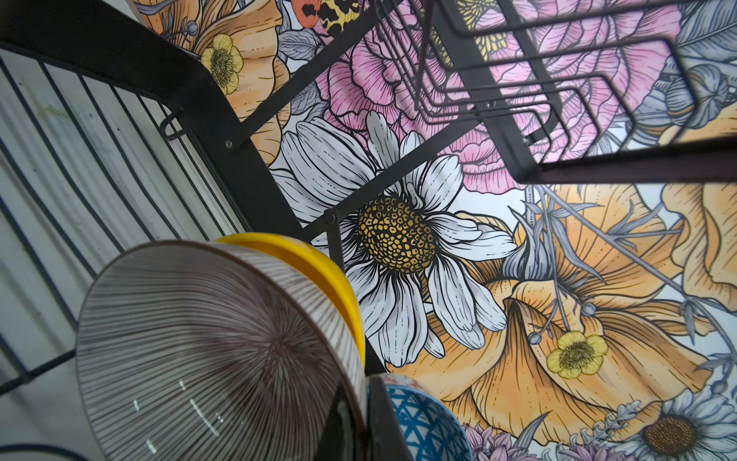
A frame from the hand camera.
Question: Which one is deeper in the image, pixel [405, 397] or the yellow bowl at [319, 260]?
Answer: pixel [405, 397]

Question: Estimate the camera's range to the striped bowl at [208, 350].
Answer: ~11.6 cm

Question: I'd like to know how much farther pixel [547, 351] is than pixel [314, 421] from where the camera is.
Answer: ~20.2 cm

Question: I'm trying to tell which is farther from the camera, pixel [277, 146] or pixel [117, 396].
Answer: pixel [277, 146]

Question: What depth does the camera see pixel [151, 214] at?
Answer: ~18.2 cm

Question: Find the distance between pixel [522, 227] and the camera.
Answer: ~29.1 cm

